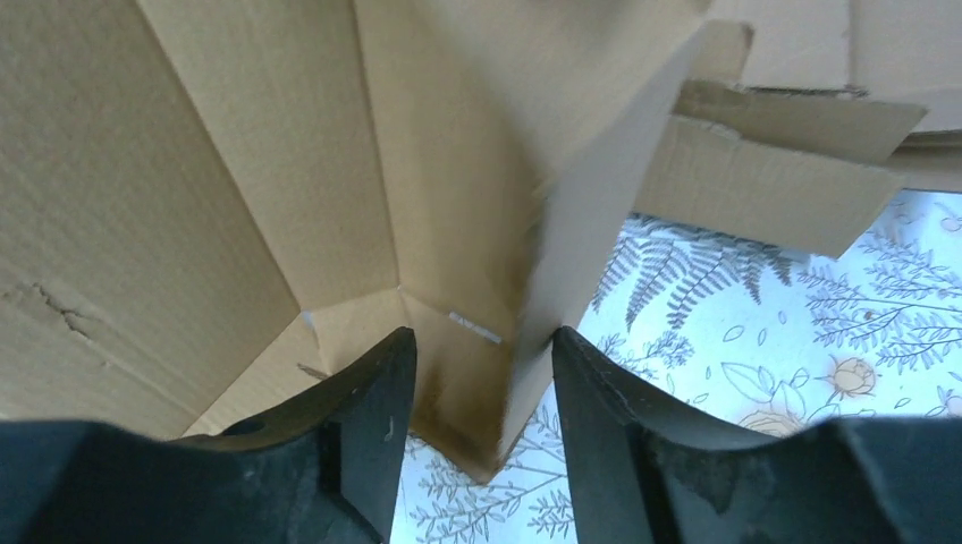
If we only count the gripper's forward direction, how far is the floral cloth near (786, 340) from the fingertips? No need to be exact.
5 centimeters ahead.

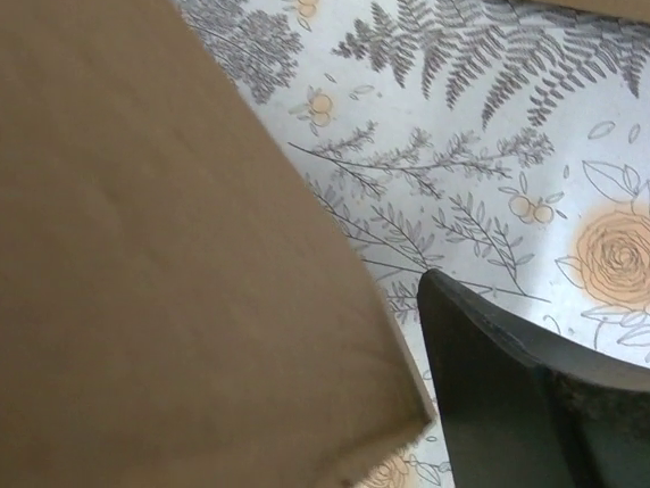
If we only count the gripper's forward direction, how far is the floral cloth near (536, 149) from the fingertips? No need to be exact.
9 centimeters ahead.

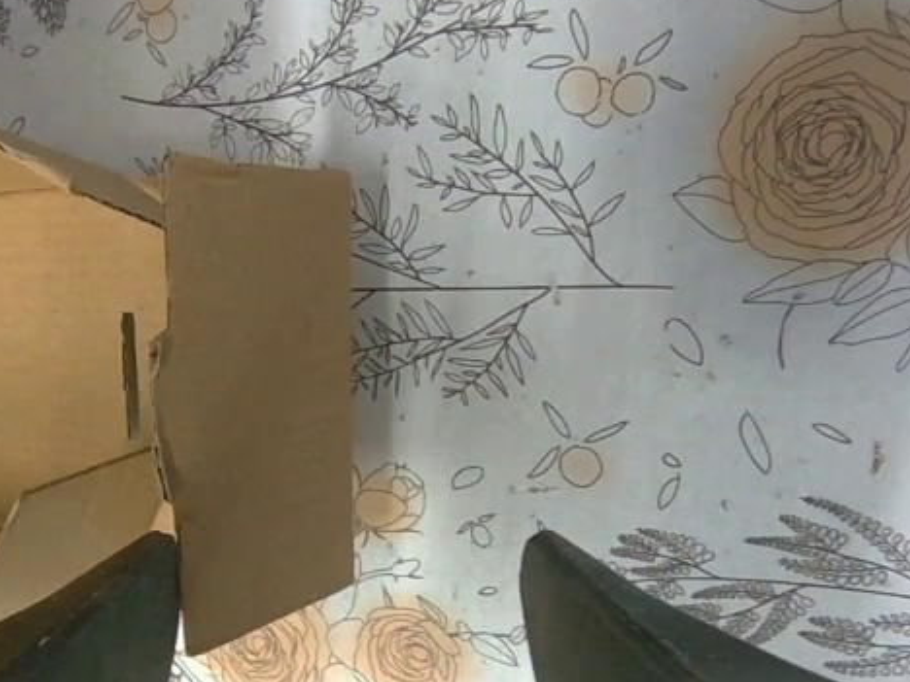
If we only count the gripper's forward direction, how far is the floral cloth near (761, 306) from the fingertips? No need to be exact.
4 centimeters ahead.

